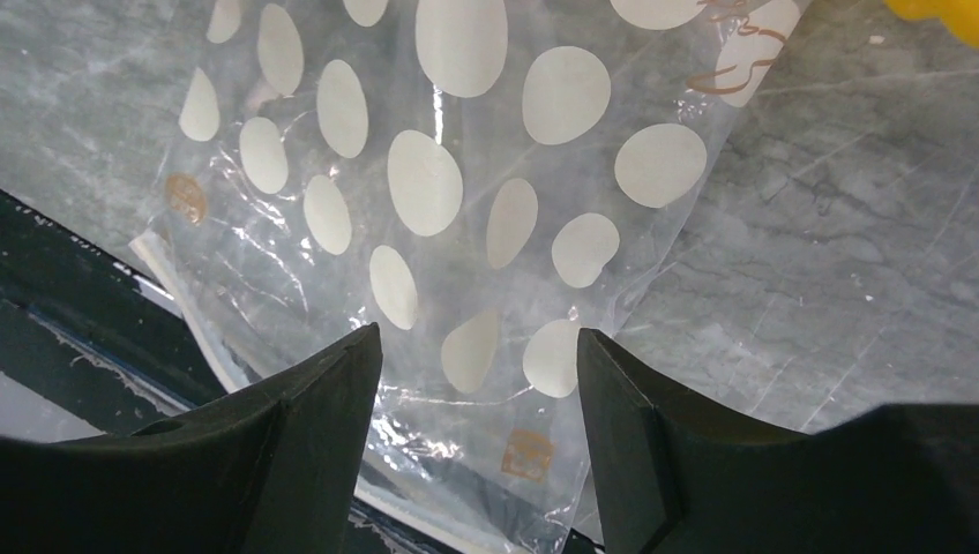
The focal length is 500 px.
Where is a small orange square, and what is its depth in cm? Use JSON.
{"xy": [528, 455], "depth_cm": 19.6}
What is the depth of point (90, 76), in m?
0.242
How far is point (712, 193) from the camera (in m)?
0.199
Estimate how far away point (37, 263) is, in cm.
28.4
